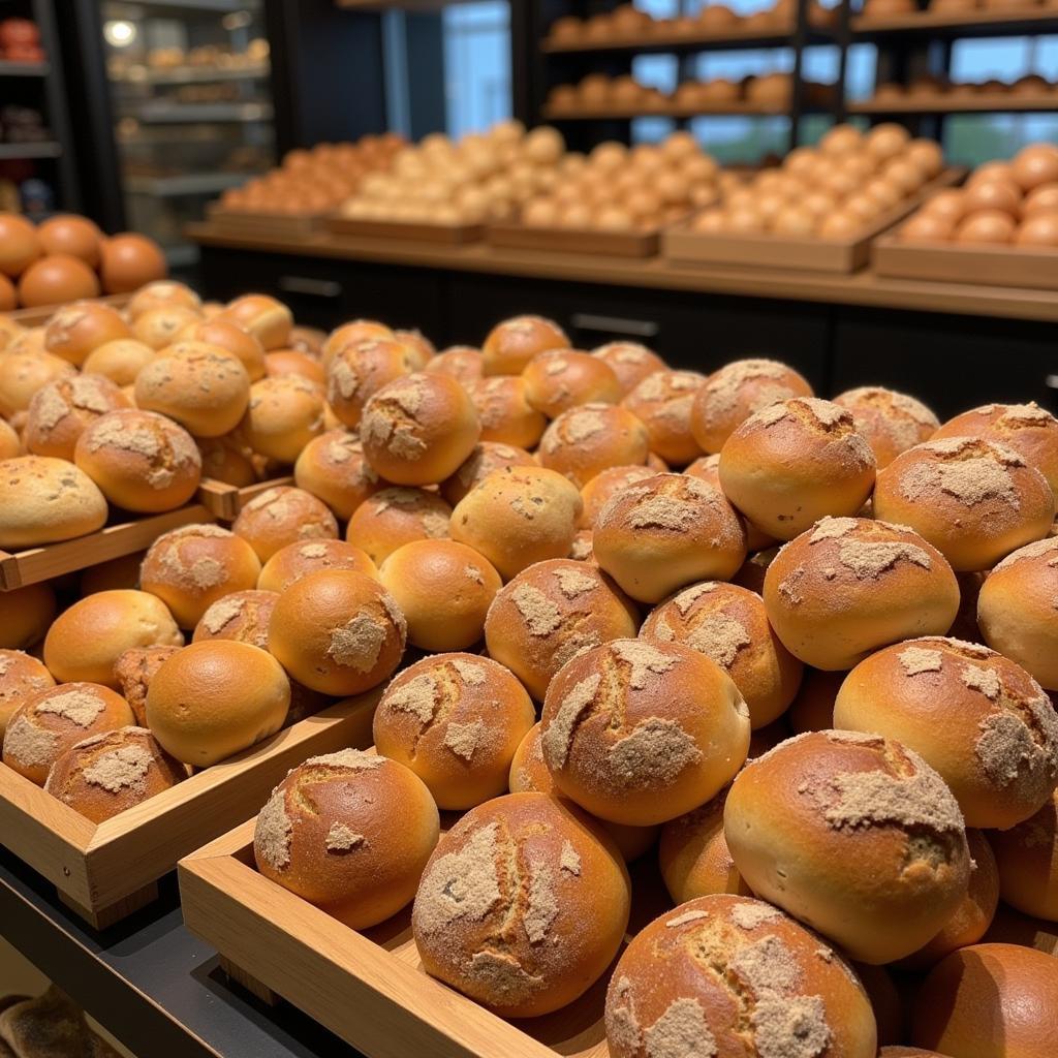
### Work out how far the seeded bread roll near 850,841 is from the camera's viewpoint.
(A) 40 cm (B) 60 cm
B

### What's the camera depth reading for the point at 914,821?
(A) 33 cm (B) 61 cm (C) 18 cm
B

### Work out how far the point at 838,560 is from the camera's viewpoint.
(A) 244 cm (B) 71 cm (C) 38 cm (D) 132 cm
B

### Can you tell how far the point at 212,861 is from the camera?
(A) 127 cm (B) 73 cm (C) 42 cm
B

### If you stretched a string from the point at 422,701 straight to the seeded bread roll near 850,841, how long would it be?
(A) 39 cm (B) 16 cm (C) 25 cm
C

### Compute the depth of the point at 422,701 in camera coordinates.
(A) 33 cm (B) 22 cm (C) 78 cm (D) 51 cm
C

